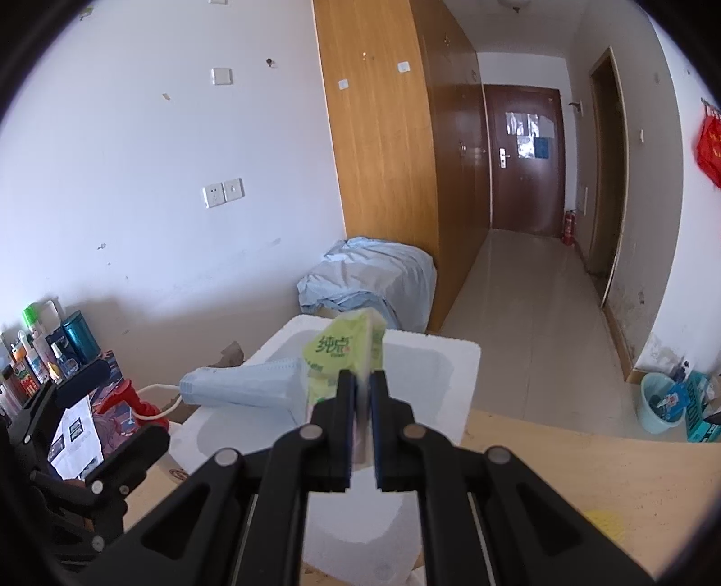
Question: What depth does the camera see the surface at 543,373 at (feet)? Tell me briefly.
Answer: It's 3.9 feet away.

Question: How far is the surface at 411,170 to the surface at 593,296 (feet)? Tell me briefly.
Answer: Just about 6.0 feet.

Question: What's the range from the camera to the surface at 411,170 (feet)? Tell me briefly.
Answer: Close to 4.1 feet.

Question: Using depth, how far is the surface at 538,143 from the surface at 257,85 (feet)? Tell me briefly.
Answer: 10.5 feet

